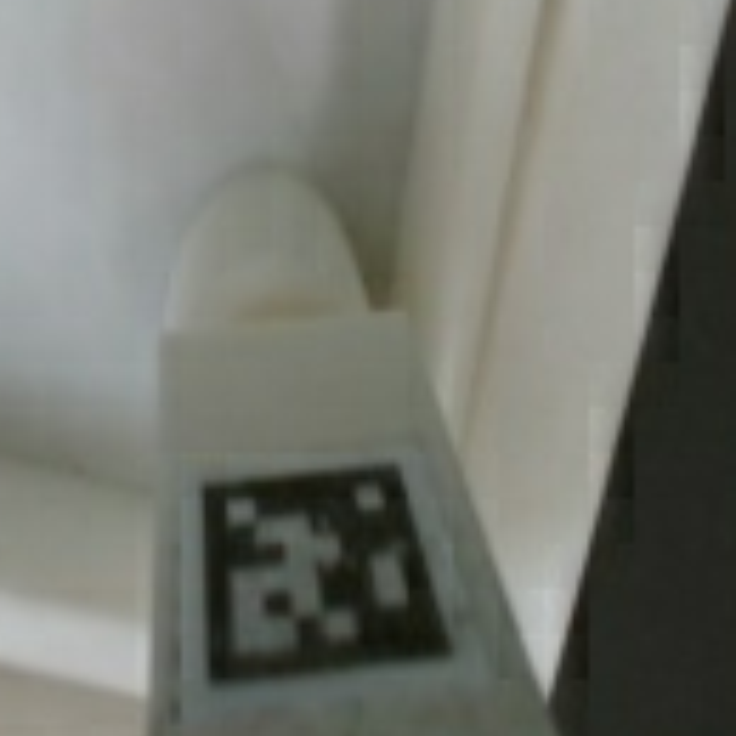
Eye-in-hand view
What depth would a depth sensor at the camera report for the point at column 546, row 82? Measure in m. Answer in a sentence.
Looking through the camera, the point at column 546, row 82 is about 0.115 meters away.

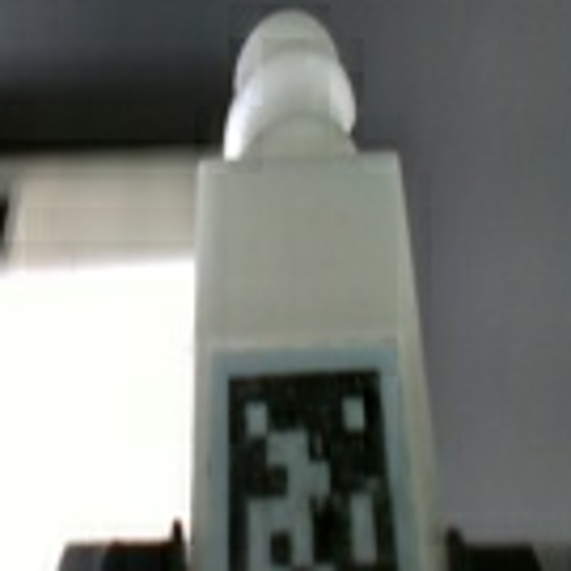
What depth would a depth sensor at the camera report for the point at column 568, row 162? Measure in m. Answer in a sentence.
Looking through the camera, the point at column 568, row 162 is about 0.212 meters away.

